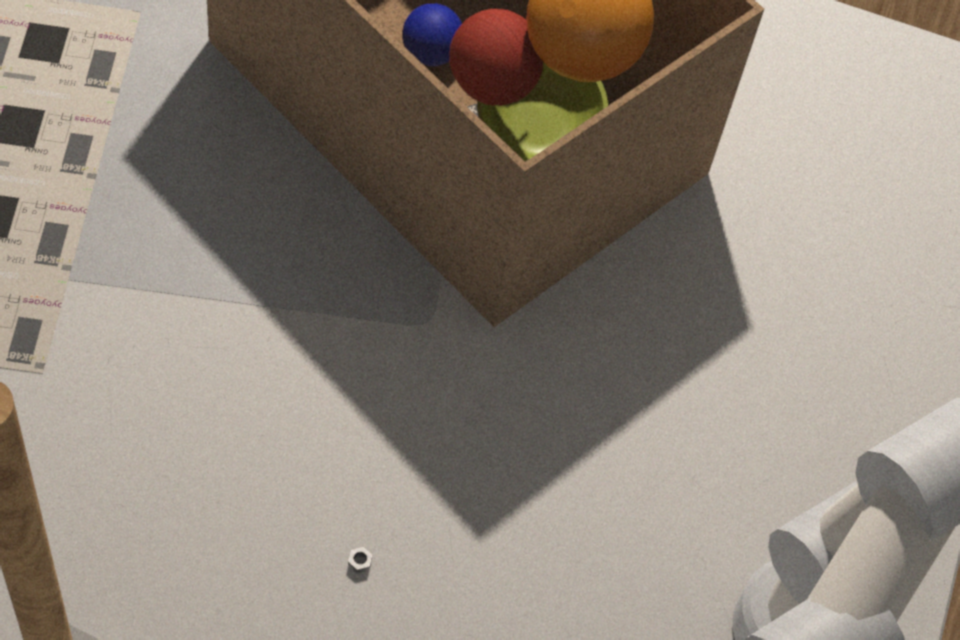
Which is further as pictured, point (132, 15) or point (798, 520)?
point (132, 15)

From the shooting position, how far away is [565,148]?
1.06m

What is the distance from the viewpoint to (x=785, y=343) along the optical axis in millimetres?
1197

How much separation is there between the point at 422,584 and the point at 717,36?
37.2 cm

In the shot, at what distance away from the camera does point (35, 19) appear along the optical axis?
127.8cm

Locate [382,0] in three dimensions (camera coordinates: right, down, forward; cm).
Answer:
(-7.0, -22.9, 131.4)

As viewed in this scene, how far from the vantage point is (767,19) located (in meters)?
1.34

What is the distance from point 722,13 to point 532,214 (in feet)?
0.61

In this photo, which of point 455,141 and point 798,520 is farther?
point 455,141

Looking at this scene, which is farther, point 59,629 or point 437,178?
point 437,178

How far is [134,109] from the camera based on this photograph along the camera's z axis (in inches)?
49.04

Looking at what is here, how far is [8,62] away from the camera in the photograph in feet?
4.12

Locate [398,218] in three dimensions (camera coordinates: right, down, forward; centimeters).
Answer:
(-5.3, -6.6, 120.2)

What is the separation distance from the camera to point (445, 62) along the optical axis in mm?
1272

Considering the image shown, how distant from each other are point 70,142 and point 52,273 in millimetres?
104

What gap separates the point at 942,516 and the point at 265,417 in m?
0.45

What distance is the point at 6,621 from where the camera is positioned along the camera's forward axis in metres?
1.05
